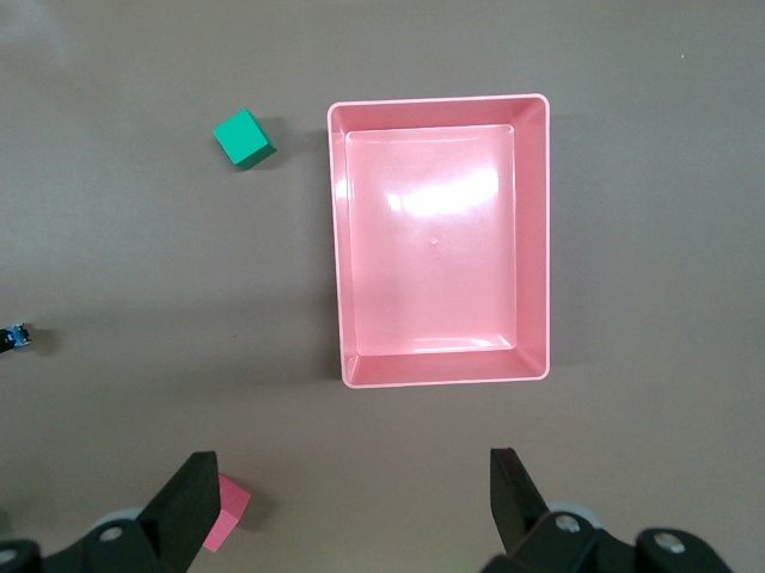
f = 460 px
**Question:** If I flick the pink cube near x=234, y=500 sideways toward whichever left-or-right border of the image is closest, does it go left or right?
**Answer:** left

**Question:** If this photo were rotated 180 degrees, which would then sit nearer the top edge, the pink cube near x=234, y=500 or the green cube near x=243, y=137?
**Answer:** the pink cube

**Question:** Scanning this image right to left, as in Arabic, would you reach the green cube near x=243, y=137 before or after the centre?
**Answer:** after

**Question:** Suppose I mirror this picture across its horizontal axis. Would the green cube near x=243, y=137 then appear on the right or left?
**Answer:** left

